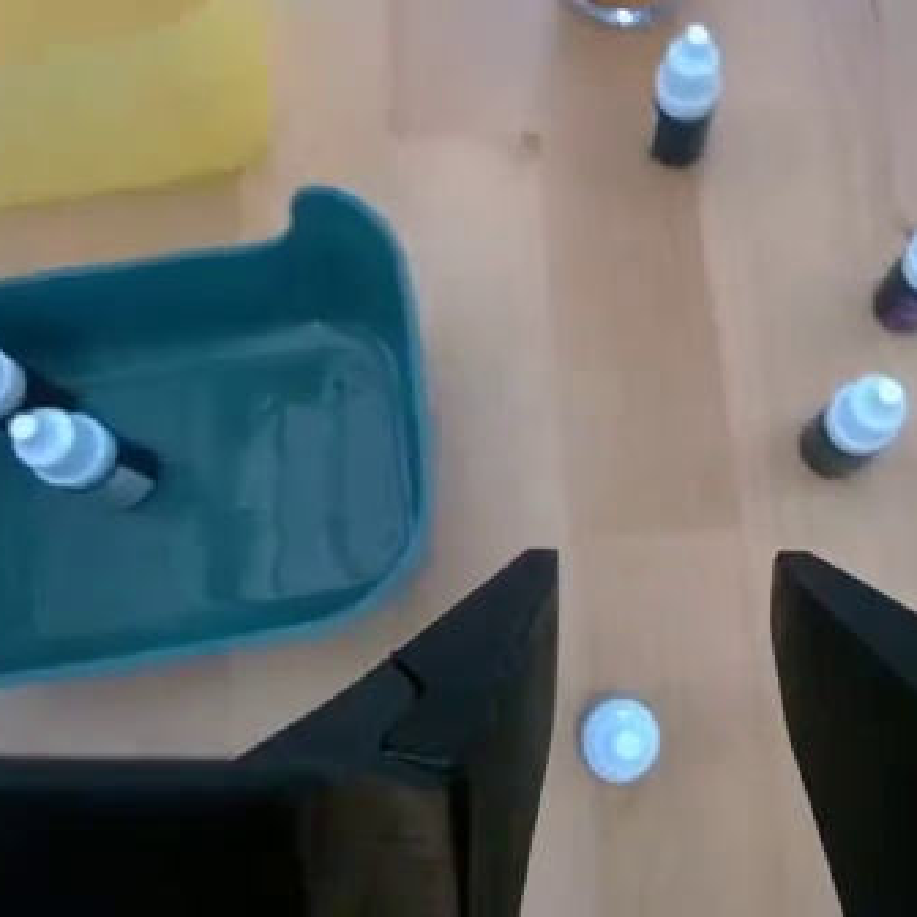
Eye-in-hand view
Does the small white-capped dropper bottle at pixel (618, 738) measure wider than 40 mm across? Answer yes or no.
no
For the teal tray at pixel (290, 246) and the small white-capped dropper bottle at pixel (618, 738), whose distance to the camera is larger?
the teal tray
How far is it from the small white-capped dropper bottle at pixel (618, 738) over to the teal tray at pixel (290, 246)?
144 mm
